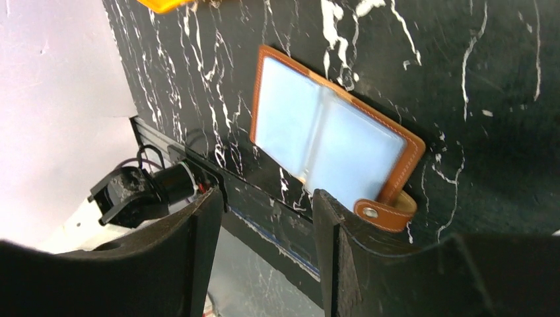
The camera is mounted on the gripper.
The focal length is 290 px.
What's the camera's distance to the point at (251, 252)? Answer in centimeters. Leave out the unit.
44.3
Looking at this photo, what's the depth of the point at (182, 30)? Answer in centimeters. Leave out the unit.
35.3
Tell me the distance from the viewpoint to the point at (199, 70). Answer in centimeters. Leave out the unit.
35.7
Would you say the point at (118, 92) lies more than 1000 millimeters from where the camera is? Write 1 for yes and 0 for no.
0
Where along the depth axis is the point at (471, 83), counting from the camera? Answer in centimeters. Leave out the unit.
14.3
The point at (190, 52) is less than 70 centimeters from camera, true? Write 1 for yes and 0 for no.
1
